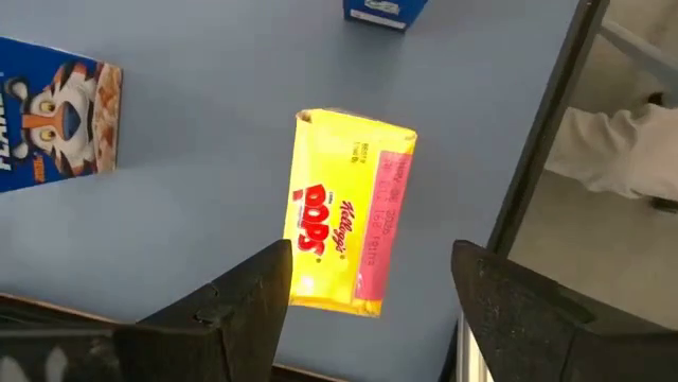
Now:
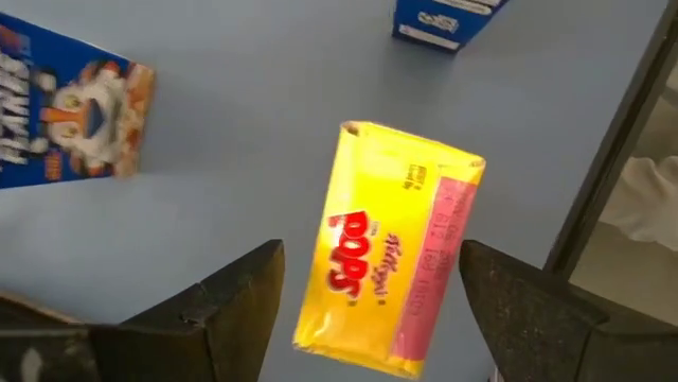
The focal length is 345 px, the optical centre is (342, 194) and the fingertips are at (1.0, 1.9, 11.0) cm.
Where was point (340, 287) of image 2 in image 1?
[307, 248]
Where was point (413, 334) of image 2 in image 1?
[371, 280]
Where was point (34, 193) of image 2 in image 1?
[24, 196]
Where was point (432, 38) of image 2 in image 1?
[381, 20]
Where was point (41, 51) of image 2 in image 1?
[11, 61]
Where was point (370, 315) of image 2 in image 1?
[334, 268]
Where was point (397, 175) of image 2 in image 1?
[345, 152]
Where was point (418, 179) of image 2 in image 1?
[363, 154]
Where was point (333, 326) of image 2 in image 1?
[305, 280]
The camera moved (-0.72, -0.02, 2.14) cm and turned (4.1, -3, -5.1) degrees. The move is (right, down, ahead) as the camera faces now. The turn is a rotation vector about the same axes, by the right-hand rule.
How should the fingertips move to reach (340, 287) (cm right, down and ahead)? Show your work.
In image 1: (307, 248)
Lens distortion: small
Corrected for the turn = (307, 248) rotated by (-4.1, 3, 5.1) degrees = (319, 271)
Disparity in x = 319 - 340 = -21 px
Pixels from centre = 319 - 342 = -23 px
Depth = (focal length * move right - pixels from centre * move ahead) / disparity = (345 * (-0.72) - (-23) * 2.14) / (-21) = (-248.4 - (-49.22)) / (-21) = -199.18 / (-21) = 9.5 cm
Right of the camera = (x - centre x) * depth / focal length = (340 - 342) * 9.5 / 345 = -0.1 cm
Down from the camera = (y - centre y) * depth / focal length = (287 - 194) * 9.5 / 345 = 2.6 cm
From the fingertips = (right, down, depth) - fingertips = (-0.1, 2.6, 9.5) - (1.0, 1.9, 11.0) = (-1.1, 0.7, -1.5) cm
Would closing now pinch that exact spot? yes
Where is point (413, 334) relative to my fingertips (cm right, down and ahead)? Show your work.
In image 1: (371, 280)
Lens distortion: small
Corrected for the turn = (371, 280) rotated by (-4.1, 3, 5.1) degrees = (381, 310)
Disparity in x = 381 - 413 = -32 px
Pixels from centre = 381 - 342 = 39 px
Depth = (focal length * move right - pixels from centre * move ahead) / disparity = (345 * (-0.72) - 39 * 2.14) / (-32) = (-248.4 - 83.46) / (-32) = -331.86 / (-32) = 10.4 cm
Right of the camera = (x - centre x) * depth / focal length = (413 - 342) * 10.4 / 345 = 2.1 cm
Down from the camera = (y - centre y) * depth / focal length = (334 - 194) * 10.4 / 345 = 4.2 cm
From the fingertips = (right, down, depth) - fingertips = (2.1, 4.2, 10.4) - (1.0, 1.9, 11.0) = (1.1, 2.3, -0.6) cm
Would closing now pinch that exact spot? no
